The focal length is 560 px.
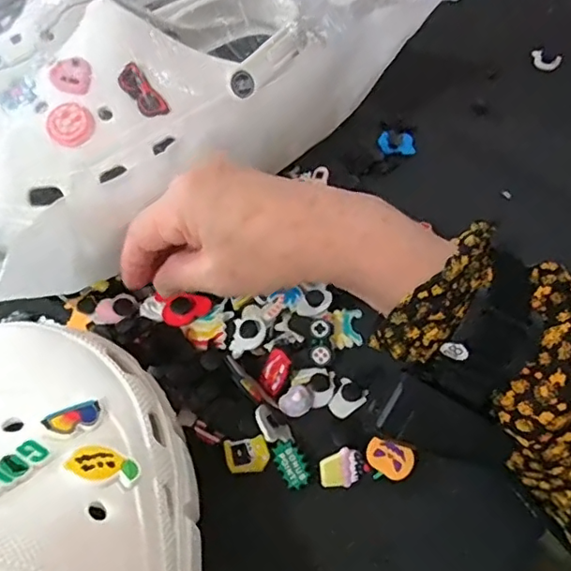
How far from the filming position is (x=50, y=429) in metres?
0.227

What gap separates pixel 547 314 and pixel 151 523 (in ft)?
0.641

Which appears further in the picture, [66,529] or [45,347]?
[45,347]

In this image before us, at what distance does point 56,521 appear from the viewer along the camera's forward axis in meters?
0.195

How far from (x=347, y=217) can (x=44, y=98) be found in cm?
20.0

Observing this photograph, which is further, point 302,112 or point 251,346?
point 302,112

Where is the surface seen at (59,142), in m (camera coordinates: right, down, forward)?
(-0.127, -0.080, 0.321)

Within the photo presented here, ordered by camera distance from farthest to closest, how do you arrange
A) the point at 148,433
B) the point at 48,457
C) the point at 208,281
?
the point at 208,281
the point at 148,433
the point at 48,457

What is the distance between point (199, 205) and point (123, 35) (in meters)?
0.141

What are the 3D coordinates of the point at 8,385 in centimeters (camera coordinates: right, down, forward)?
(-12.0, 4.3, 24.4)

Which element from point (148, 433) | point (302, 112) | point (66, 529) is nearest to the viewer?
point (66, 529)

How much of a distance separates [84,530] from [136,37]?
0.265 meters

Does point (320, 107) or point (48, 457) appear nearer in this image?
point (48, 457)

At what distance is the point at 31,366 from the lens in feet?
0.830

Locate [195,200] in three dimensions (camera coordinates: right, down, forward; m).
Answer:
(-0.041, -0.039, 0.259)

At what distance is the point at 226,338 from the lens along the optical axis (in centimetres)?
34.0

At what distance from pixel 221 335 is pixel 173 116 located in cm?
13.3

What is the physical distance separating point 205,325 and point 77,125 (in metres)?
0.136

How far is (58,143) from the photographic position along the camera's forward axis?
32.1cm

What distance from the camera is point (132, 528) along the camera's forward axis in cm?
21.1

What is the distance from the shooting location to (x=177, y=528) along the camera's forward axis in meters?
0.232

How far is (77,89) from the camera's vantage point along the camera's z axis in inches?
12.85

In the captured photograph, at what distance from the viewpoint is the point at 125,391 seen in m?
0.256
